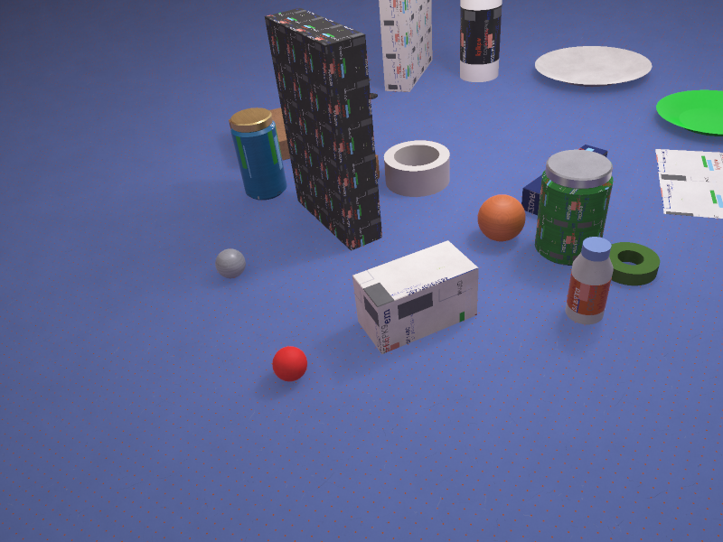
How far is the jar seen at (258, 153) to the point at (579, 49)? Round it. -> 87 cm
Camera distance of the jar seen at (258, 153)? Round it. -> 95 cm
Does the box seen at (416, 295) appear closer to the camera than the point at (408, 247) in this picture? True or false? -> True
